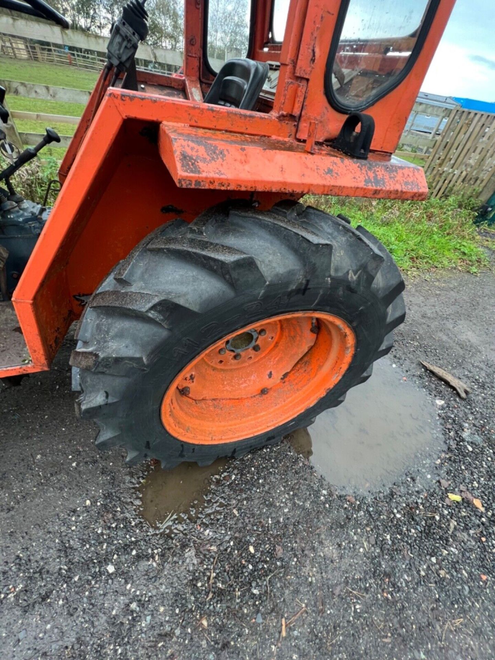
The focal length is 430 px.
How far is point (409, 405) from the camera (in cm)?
181.1
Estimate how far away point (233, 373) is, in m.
1.432
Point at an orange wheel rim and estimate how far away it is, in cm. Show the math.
Location: (257, 377)
Opposite edges: (164, 425), (352, 331)
Span in the image = √((352 − 164)² + (425 − 331)²) = 210 px
Actual span ≈ 68.9 cm
Depth = focal length × actual span / span in the image = 430 × 68.9 / 210 = 141.1 cm
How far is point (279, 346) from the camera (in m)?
1.453
